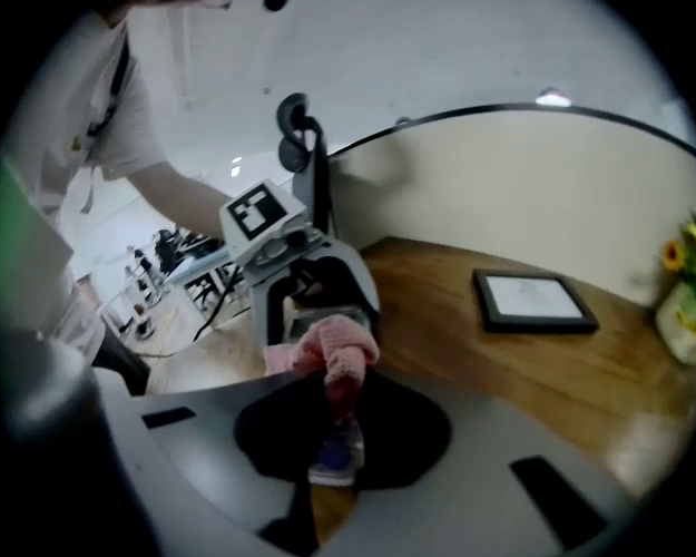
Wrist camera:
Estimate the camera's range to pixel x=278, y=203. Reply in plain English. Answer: Relative to the camera, pixel x=278, y=203 sits at a depth of 168mm.
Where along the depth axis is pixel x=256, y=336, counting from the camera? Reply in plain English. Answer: From where the picture was taken, pixel x=256, y=336 is about 213mm away.
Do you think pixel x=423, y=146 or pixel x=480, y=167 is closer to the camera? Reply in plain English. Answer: Of pixel x=423, y=146 and pixel x=480, y=167, the camera is closer to pixel x=480, y=167.
